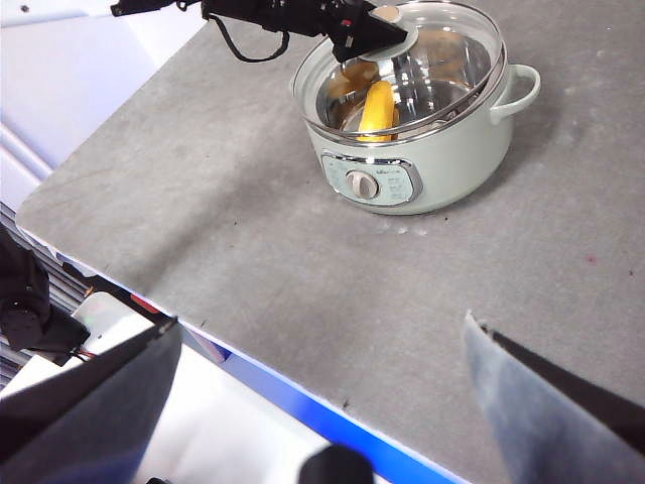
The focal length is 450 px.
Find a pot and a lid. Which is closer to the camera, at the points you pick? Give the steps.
Pot: pixel (439, 141), depth ≈ 45.9 cm
Lid: pixel (433, 76), depth ≈ 58.4 cm
Compare the depths: 45.9 < 58.4
Closer to the camera: pot
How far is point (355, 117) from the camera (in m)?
0.620
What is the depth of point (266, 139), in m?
0.743
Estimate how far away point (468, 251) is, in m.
0.515
